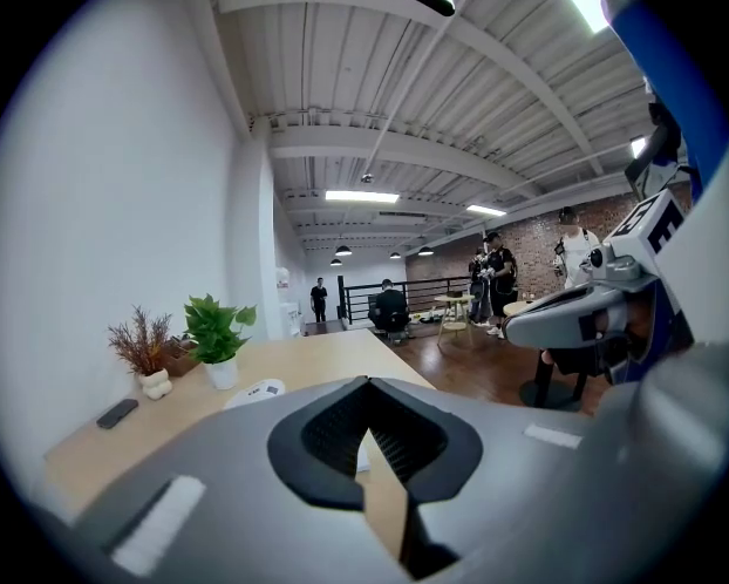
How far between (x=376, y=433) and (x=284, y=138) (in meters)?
2.578

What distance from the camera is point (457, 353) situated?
2178mm

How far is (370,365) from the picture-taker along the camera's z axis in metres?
0.586

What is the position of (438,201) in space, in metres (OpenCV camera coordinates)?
(1.940, -2.375, 4.095)

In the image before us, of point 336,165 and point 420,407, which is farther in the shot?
point 336,165

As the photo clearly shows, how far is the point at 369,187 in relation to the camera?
11.061ft

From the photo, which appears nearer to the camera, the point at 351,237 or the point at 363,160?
the point at 363,160

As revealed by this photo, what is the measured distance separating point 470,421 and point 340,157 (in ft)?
10.463

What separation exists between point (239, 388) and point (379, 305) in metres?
2.611

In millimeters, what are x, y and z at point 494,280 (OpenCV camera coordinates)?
(2049, -175, 2418)

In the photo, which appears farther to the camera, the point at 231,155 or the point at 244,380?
the point at 231,155

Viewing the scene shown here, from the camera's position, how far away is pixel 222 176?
1.042 m

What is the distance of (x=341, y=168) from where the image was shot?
2.641 metres

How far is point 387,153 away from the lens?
1.867 metres

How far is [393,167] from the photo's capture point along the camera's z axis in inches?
106.35

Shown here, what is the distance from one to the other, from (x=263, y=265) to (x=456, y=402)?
172.2 centimetres

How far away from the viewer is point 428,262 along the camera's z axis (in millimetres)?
5277
